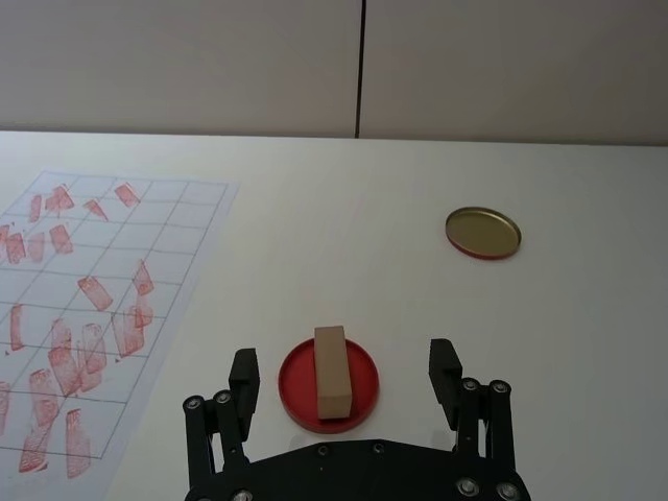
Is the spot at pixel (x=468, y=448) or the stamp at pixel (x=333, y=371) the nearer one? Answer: The spot at pixel (x=468, y=448).
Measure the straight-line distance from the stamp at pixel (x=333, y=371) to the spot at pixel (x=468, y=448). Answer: Approx. 5.2 inches.
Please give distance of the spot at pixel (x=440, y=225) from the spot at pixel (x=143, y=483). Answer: Approx. 12.0 inches.
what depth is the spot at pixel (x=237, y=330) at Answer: Approx. 12.3 inches.
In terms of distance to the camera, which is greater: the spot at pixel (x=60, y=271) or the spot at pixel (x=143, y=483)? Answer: The spot at pixel (x=60, y=271).
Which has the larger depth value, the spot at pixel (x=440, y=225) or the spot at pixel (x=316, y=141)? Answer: The spot at pixel (x=316, y=141).
